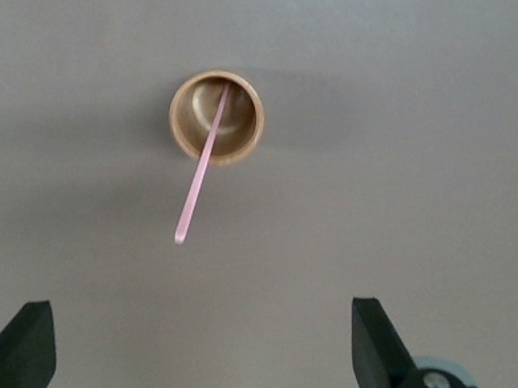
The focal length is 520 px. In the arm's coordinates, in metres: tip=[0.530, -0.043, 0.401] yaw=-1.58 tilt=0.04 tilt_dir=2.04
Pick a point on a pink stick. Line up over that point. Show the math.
Pink stick: at (211, 138)
Spot straight below the gripper: (234, 133)
Error right in the image ~ -0.018 m
Error up in the image ~ 0.006 m
Image right, in the arm's axes = (cos(yaw), sin(yaw)) = (cos(-1.58), sin(-1.58)) = (-0.009, -1.000)
Image up, in the arm's axes = (-sin(yaw), cos(yaw)) = (1.000, -0.009)
Move = error right * image right + error up * image up = -0.018 * (-0.009, -1.000) + 0.006 * (1.000, -0.009) = (0.006, 0.018) m
Target = tip + move = (0.530, -0.043) + (0.006, 0.018) = (0.536, -0.025) m
Distance to move = sqrt(0.006**2 + 0.018**2) = 0.019 m
Lined up before moving (within 0.02 m)? 0.019 < 0.02, so yes
